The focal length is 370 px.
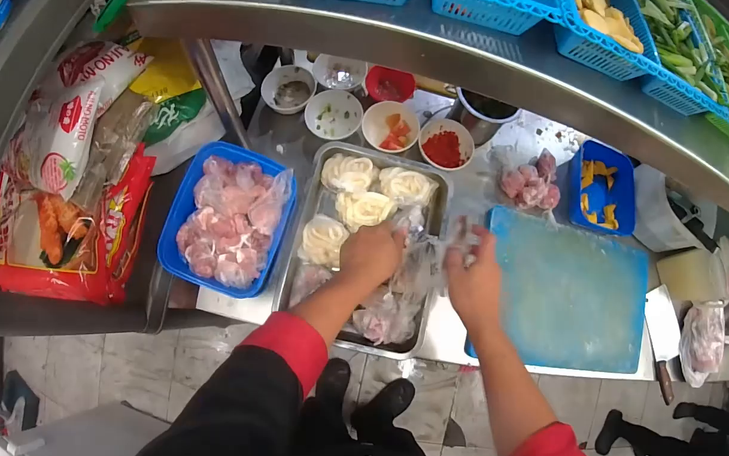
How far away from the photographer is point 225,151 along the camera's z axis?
51.7 centimetres

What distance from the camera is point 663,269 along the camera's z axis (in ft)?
2.362

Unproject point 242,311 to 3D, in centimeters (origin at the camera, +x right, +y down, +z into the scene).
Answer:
(-22.4, 14.8, 63.3)

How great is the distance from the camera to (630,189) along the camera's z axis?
2.285 feet

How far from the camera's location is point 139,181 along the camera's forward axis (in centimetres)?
48.8

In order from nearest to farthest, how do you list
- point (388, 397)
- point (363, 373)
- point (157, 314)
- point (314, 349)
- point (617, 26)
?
point (617, 26), point (314, 349), point (157, 314), point (388, 397), point (363, 373)

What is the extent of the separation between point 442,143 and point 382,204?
0.188 m

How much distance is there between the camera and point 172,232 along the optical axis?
19.38 inches

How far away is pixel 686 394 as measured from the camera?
141.6 cm

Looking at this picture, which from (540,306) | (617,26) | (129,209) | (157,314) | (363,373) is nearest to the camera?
(617,26)

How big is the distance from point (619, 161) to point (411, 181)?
0.518 metres

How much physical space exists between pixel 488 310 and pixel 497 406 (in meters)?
0.125

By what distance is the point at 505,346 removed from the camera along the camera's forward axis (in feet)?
1.357

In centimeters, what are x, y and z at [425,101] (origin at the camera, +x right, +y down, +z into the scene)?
(12.6, -27.5, 75.9)

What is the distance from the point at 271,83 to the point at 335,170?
0.768ft

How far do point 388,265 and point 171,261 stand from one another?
1.059 feet

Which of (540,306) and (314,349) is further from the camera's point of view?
(540,306)

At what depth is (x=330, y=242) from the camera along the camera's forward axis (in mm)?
620

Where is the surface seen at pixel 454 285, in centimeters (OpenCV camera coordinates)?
(12.0, 7.7, 48.1)

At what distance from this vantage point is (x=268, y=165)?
21.31 inches

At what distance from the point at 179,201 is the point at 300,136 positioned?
30.3cm

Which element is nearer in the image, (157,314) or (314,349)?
(314,349)

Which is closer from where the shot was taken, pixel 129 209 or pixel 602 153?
pixel 129 209
